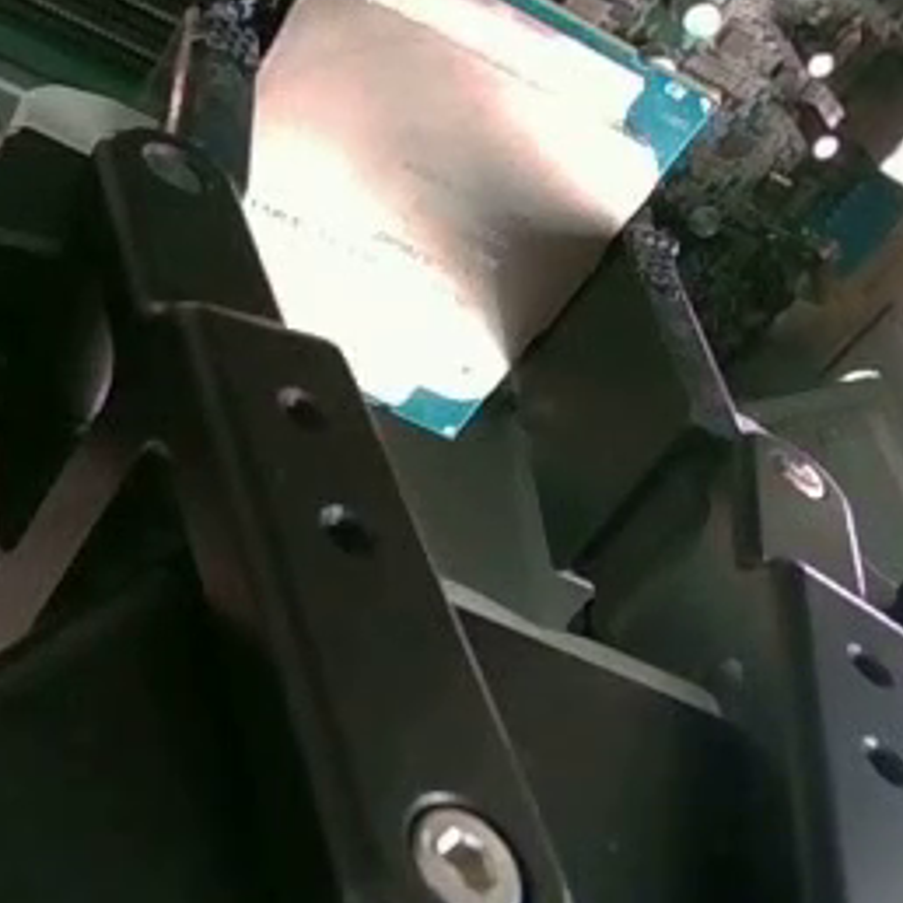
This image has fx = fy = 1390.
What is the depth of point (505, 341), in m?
0.16
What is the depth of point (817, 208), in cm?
33.4
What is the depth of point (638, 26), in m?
0.31
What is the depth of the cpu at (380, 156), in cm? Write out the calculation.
Actual size: about 4.3 cm
Edges: (252, 83), (586, 274)
Size in pixels = sqrt((586 - 252)^2 + (274 - 83)^2) = 385 px
Depth = focal length * actual size / size in pixels = 1390 * 4.3 / 385 = 15.5 cm
